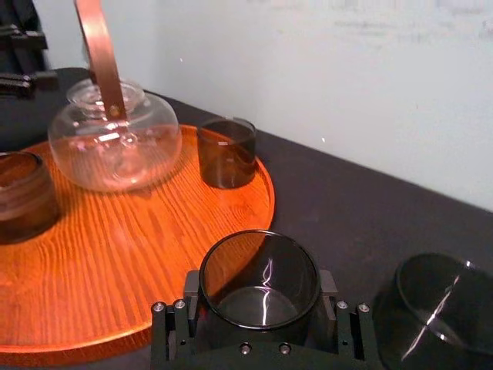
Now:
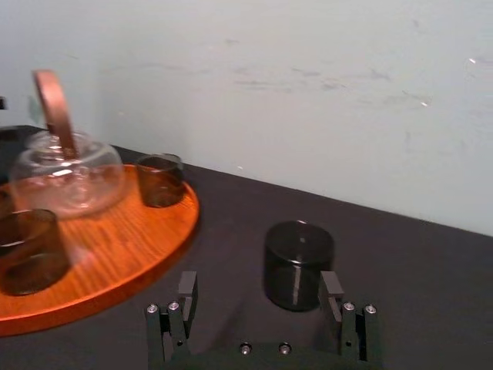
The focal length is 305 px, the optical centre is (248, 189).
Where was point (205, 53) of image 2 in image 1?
out of view
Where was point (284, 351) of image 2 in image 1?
on the gripper
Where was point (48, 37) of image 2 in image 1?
out of view
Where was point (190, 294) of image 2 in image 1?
on the gripper
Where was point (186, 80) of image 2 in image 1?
[267, 18]
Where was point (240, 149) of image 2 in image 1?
[329, 117]
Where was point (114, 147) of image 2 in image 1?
[170, 103]
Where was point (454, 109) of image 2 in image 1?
out of view
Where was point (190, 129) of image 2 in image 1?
[264, 84]
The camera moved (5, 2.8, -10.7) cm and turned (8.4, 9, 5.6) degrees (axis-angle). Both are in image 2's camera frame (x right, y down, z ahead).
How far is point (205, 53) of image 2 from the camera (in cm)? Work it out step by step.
Same point in image 1: out of view, so can't triangulate
Depth by eye: about 50.2 cm
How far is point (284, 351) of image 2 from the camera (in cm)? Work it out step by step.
Same point in image 1: it moves with the camera, so can't triangulate
Depth by eye: about 12.2 cm
